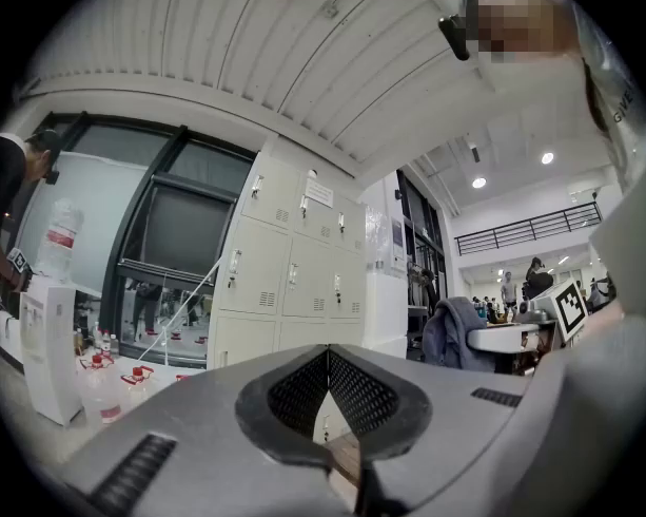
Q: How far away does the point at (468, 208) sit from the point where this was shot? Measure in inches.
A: About 165.1 in.
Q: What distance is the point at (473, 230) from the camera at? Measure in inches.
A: About 156.2 in.
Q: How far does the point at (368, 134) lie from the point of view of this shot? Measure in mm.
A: About 1582 mm.
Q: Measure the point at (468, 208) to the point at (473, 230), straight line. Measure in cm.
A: About 85.6 cm.
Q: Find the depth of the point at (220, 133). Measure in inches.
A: About 53.3 in.
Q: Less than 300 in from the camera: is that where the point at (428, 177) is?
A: Yes.
